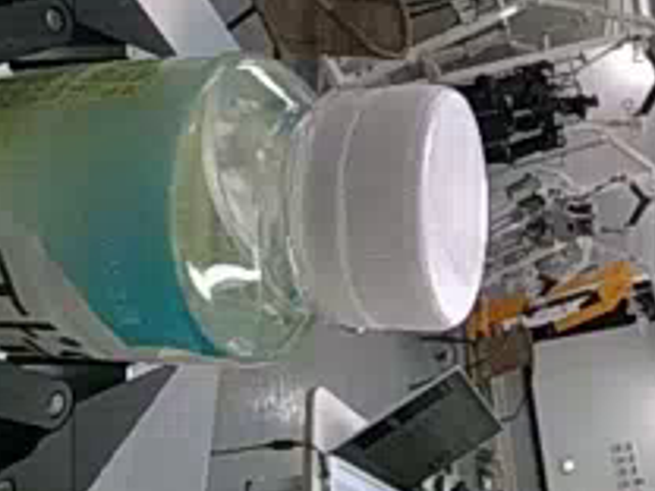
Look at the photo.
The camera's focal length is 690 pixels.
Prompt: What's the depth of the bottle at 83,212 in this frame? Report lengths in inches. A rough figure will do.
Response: 5in.

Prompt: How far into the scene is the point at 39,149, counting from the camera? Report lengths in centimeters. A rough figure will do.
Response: 13cm.

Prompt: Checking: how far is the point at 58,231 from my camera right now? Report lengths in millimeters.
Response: 132mm.

